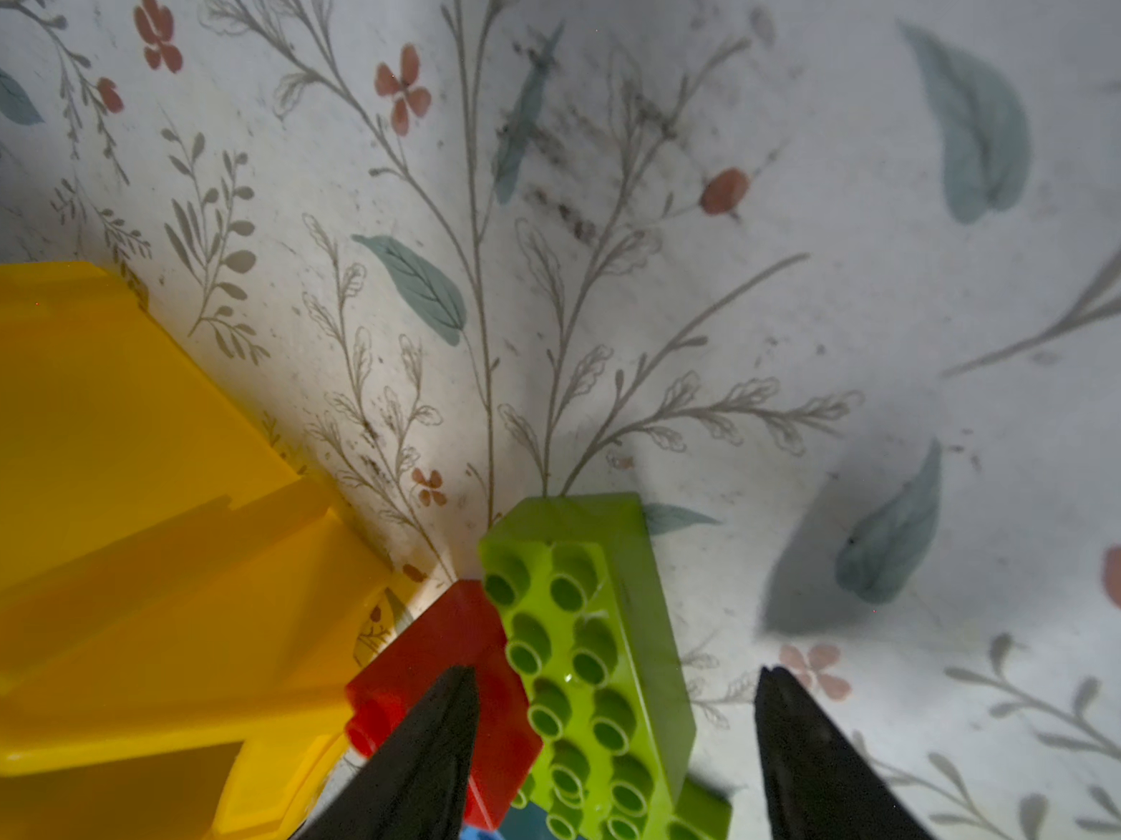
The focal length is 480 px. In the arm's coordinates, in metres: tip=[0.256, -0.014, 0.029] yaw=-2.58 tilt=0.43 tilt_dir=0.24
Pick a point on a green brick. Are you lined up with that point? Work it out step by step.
Green brick: at (587, 632)
Where the gripper would land: (630, 684)
Gap right in the picture ~ -0.009 m
Gap up in the picture ~ 0.010 m
Picture right, in the arm's axes = (cos(yaw), sin(yaw)) = (cos(-2.58), sin(-2.58)) = (-0.846, -0.533)
Picture up, in the arm's axes = (-sin(yaw), cos(yaw)) = (0.533, -0.846)
Move = gap right * picture right + gap up * picture up = -0.009 * (-0.846, -0.533) + 0.010 * (0.533, -0.846) = (0.013, -0.004) m
New position = tip + move = (0.256, -0.014) + (0.013, -0.004) = (0.269, -0.018) m
Length of the move = sqrt(0.013**2 + (-0.004)**2) = 0.014 m
Lined up (within 0.02 m)? 0.014 < 0.02, so yes
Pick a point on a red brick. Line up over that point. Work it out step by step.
Red brick: at (438, 653)
Where the gripper would land: (630, 684)
Gap right in the picture ~ -0.047 m
Gap up in the picture ~ -0.007 m (as if seen from straight overhead; perspective puts the point's pixel above the landing spot)
Picture right, in the arm's axes = (cos(yaw), sin(yaw)) = (cos(-2.58), sin(-2.58)) = (-0.846, -0.533)
Picture up, in the arm's axes = (-sin(yaw), cos(yaw)) = (0.533, -0.846)
Move = gap right * picture right + gap up * picture up = -0.047 * (-0.846, -0.533) + (-0.007) * (0.533, -0.846) = (0.036, 0.031) m
New position = tip + move = (0.256, -0.014) + (0.036, 0.031) = (0.292, 0.017) m
Length of the move = sqrt(0.036**2 + 0.031**2) = 0.048 m
Lined up to begin with (within 0.02 m)? 0.048 >= 0.02, so no
